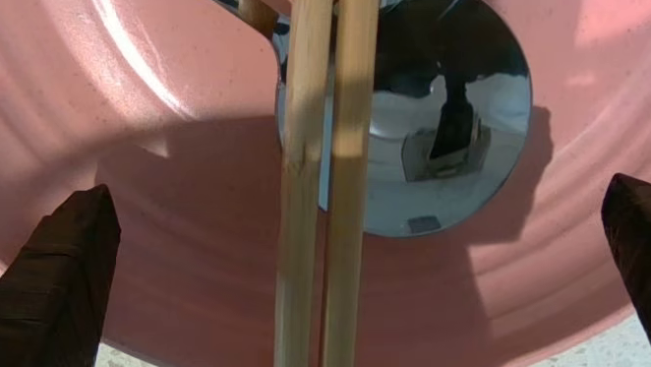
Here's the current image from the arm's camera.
* **the point at 592,154 distance from lens (centimeters):** 15
* **range delta the point at 534,210 minus the point at 39,352 (centimeters):** 8
* **relative depth the point at 186,353 wrt the point at 71,267 (centimeters):** 4
* **the point at 198,288 camera range (centimeters):** 14
* **sensor-to-point at 443,71 distance (centimeters):** 14
* **measured distance the point at 71,267 to the point at 592,154 (centimeters):** 12
